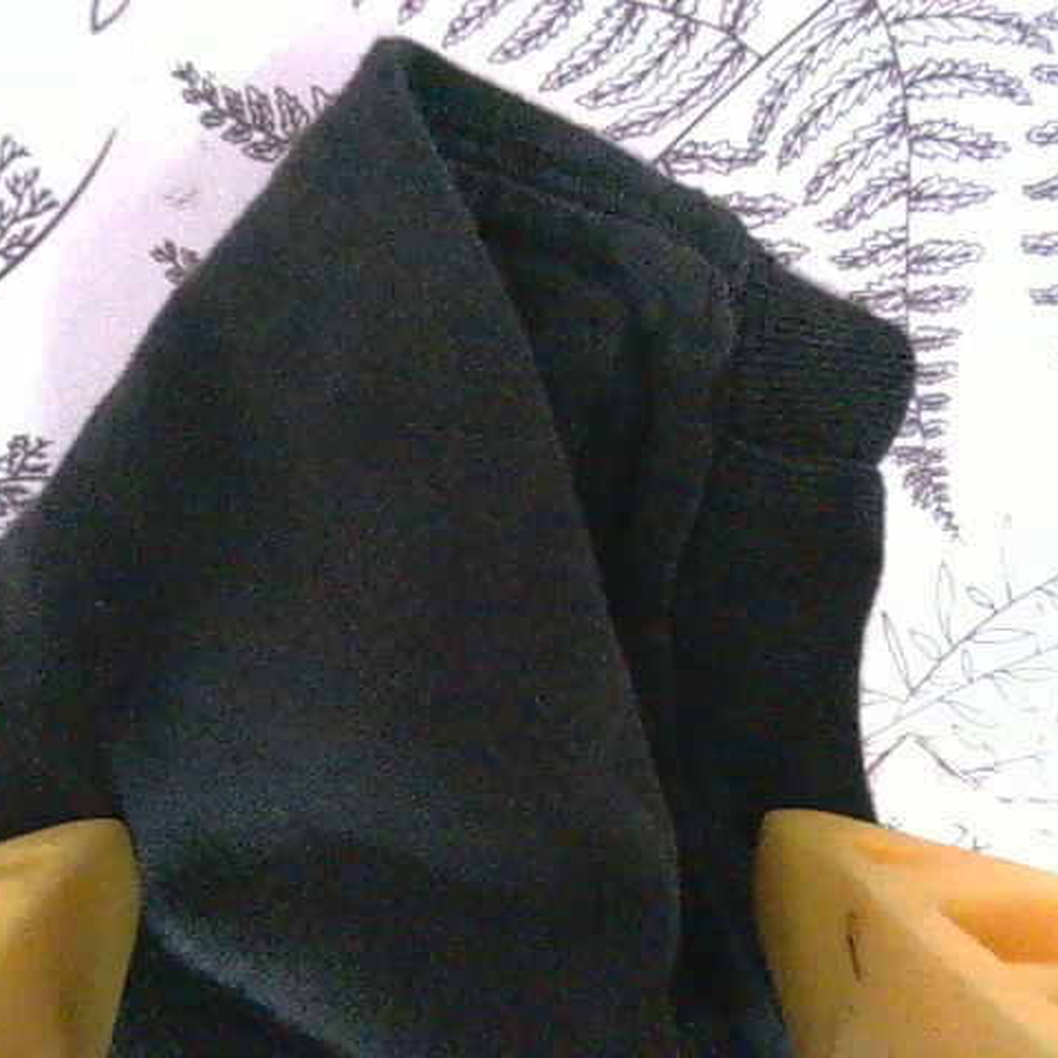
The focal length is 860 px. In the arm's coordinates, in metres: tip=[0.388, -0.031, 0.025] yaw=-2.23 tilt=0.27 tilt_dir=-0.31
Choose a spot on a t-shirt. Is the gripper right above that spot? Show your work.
T-shirt: at (455, 552)
Going straight down, the gripper lands at: (447, 856)
Offset right in the picture: about 0.001 m
Offset up in the picture: about 0.034 m
Picture right, in the arm's axes = (cos(yaw), sin(yaw)) = (cos(-2.23), sin(-2.23)) = (-0.612, -0.790)
Picture up, in the arm's axes = (-sin(yaw), cos(yaw)) = (0.790, -0.612)
Move = offset right * picture right + offset up * picture up = 0.001 * (-0.612, -0.790) + 0.034 * (0.790, -0.612) = (0.026, -0.022) m
Goal = tip + move = (0.388, -0.031) + (0.026, -0.022) = (0.414, -0.053) m
Distance to move = sqrt(0.026^2 + (-0.022)^2) = 0.034 m
Lined up (within 0.02 m)? 0.034 >= 0.02, so no
